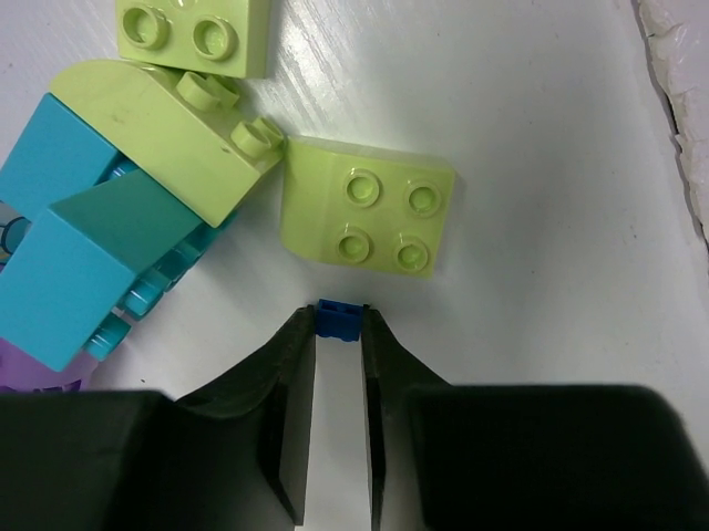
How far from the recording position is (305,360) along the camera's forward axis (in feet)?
0.400

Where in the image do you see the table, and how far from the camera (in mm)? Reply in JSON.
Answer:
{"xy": [532, 133], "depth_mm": 124}

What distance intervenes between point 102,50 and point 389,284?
0.109 metres

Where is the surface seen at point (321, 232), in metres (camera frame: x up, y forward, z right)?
(0.009, 0.120, -0.010)

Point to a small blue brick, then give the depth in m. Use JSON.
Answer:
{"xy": [338, 319], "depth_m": 0.144}

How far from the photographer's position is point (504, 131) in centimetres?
12.4

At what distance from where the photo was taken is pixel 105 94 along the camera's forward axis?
9.6 centimetres

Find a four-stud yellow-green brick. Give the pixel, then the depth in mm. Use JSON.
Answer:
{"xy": [371, 216], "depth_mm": 116}

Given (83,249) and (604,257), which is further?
(604,257)

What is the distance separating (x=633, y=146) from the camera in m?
0.123

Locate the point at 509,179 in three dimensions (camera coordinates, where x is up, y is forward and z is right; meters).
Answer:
(0.026, 0.129, 0.045)

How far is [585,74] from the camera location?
0.384 ft

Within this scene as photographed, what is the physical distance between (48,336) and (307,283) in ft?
0.250

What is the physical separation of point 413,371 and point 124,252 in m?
0.061

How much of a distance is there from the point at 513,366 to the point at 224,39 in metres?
0.136

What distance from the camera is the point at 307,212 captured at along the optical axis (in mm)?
120

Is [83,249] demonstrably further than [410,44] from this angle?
No

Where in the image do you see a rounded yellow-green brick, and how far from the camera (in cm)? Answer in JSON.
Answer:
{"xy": [166, 127], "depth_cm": 9.9}

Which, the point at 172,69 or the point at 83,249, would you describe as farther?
the point at 172,69

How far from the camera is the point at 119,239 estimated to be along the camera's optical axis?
81mm

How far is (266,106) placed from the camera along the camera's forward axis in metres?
0.124
